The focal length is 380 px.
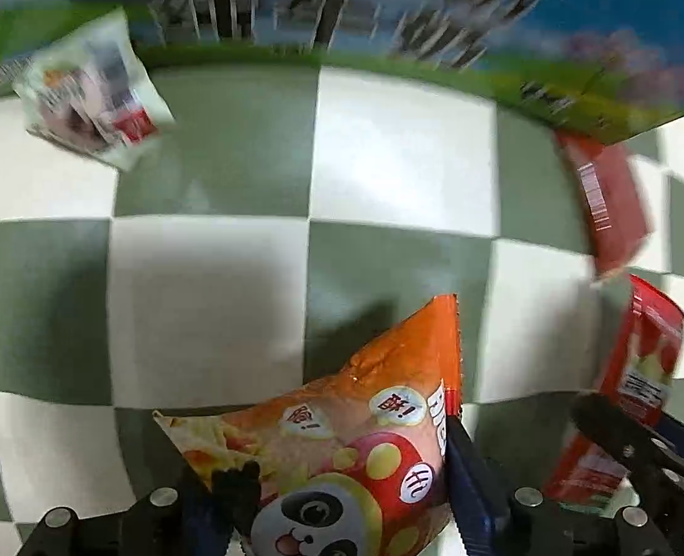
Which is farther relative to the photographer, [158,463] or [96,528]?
[158,463]

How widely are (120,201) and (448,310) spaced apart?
11.7 cm

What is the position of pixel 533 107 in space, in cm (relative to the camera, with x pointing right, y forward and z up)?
(8.3, 14.1, 7.7)

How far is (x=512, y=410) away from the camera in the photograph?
15.3 cm

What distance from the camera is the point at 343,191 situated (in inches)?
5.36

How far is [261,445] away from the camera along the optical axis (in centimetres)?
8.4

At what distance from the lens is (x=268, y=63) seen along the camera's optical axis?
0.127m

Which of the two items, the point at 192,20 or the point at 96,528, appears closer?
the point at 96,528

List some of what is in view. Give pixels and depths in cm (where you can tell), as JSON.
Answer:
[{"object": "white wrapped snack", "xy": [92, 92]}, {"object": "orange panda snack bag", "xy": [341, 460], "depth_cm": 7.9}]

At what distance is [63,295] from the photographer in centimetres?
11.5

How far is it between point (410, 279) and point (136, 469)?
0.431 ft

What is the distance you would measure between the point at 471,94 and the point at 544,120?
0.133 feet

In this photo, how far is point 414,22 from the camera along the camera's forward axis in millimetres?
100

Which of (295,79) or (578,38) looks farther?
(295,79)

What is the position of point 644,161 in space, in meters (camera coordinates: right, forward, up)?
(0.189, 0.178, 0.081)

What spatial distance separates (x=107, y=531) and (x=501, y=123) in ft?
0.647

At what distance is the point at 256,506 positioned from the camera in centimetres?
7.2

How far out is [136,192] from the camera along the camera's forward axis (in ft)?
0.398
